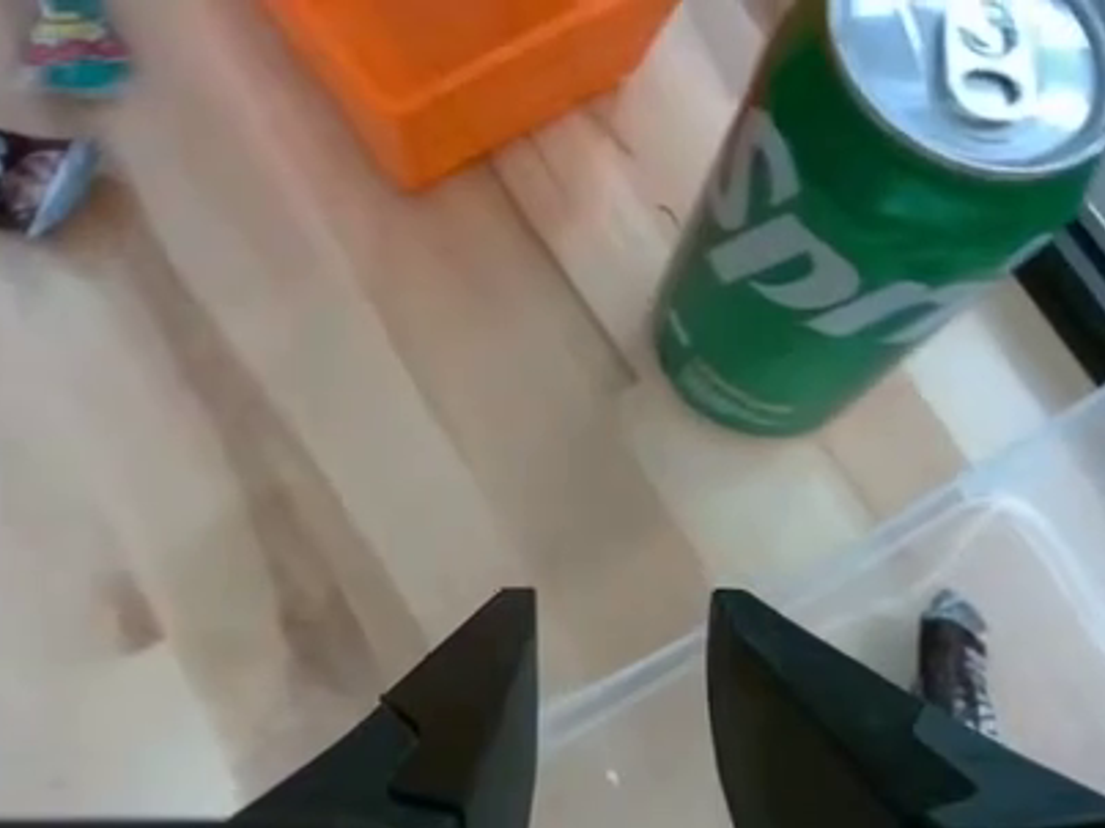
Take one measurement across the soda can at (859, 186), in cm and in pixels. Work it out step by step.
Actual size ~ 5.8 cm
Edge pixels: (733, 129), (1020, 260)
Apparent size = sqrt((1020 - 733)**2 + (260 - 129)**2) = 315 px
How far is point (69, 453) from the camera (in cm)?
23.5
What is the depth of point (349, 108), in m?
0.25
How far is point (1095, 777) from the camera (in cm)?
23.9
